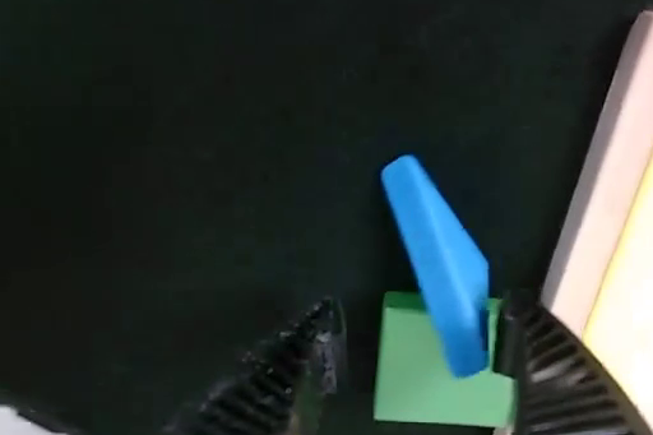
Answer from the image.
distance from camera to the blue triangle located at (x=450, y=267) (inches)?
approximately 4.8 in
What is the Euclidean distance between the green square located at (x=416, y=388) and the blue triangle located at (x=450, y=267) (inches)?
approximately 1.5 in
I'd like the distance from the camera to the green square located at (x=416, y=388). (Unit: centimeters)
approximately 14.3 cm
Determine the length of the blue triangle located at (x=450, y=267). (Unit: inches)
approximately 1.9 in
